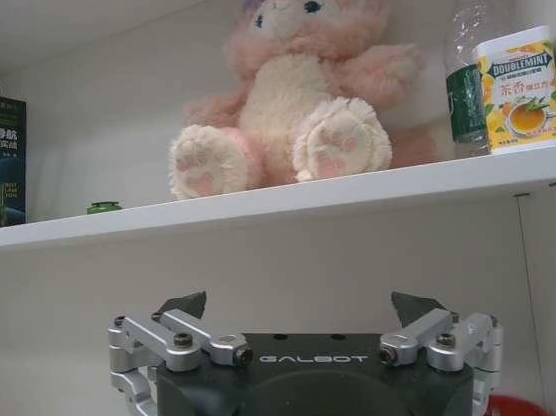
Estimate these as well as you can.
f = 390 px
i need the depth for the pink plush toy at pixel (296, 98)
37 cm
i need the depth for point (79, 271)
67 cm
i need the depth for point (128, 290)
63 cm
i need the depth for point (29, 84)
73 cm
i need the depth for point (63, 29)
62 cm
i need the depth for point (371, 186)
25 cm
